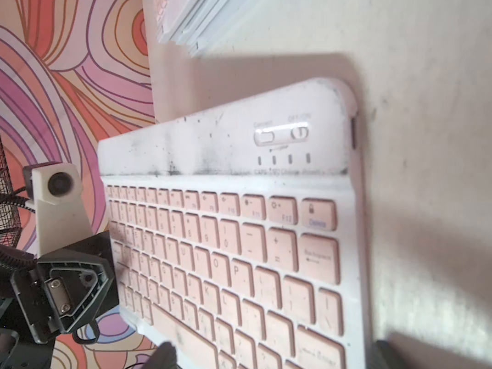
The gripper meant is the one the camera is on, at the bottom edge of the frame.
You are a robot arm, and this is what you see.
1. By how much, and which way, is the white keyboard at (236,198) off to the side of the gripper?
left 17 millimeters
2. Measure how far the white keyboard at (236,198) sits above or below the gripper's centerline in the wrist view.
up 20 millimeters
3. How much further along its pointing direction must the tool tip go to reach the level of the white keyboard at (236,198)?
approx. 59 millimeters
